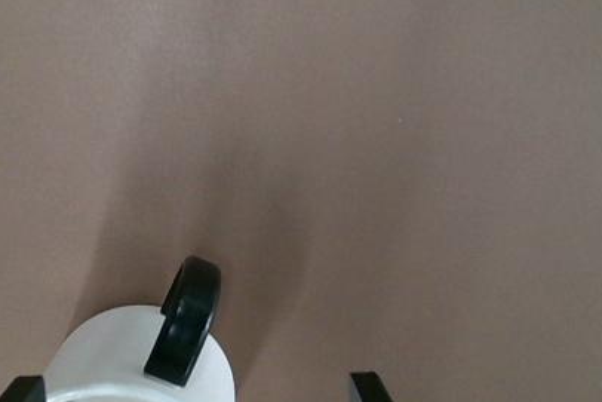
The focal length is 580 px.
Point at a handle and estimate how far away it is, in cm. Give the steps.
Position in the image: (192, 301)
Endpoints: (165, 380), (205, 259)
Apparent size = sqrt((205 - 165)^2 + (380 - 259)^2) = 127 px
True size: about 4.8 cm
Depth = focal length * true size / apparent size = 580 * 4.8 / 127 = 21.9 cm
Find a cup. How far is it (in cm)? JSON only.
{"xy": [138, 383], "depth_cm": 20.4}
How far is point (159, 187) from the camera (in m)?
0.264
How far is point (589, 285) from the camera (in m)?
0.278
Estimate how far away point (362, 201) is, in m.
0.268
